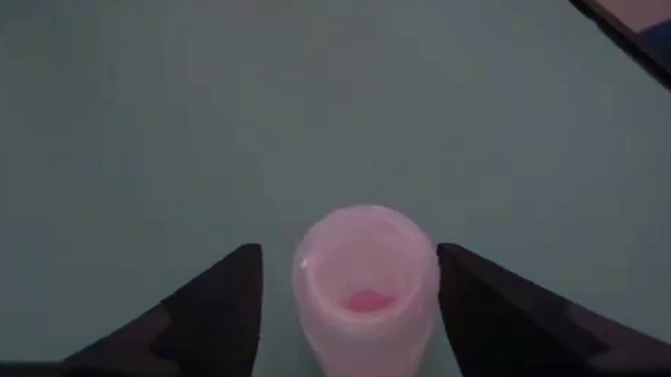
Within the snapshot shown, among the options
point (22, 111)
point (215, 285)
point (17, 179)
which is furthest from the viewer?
point (22, 111)

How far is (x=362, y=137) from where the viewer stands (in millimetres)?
196

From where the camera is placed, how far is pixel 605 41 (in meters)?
0.221

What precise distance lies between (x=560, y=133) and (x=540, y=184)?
28 millimetres

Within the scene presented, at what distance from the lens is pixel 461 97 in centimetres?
20.7

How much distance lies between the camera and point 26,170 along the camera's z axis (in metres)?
0.193

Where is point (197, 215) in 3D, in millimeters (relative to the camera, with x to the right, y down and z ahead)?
(-54, 10, 178)

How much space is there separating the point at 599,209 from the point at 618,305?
36mm

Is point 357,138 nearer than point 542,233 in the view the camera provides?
No

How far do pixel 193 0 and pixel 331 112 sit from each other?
0.117 meters

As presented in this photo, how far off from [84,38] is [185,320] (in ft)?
0.752

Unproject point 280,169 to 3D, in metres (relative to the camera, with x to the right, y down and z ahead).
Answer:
(-0.023, -0.008, 0.189)

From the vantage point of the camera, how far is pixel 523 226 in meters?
0.170

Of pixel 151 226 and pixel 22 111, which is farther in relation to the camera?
pixel 22 111

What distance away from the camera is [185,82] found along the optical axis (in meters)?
0.219

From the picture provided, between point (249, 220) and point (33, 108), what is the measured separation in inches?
5.07

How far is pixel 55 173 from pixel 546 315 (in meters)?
0.195

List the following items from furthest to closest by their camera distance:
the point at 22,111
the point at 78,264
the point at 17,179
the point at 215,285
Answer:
the point at 22,111
the point at 17,179
the point at 78,264
the point at 215,285

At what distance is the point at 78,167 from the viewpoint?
19.3 cm

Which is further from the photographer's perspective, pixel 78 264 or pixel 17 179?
pixel 17 179

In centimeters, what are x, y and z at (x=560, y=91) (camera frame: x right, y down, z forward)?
(9.6, -4.2, 20.5)

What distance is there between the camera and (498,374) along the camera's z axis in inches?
3.11

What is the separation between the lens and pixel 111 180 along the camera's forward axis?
189 millimetres
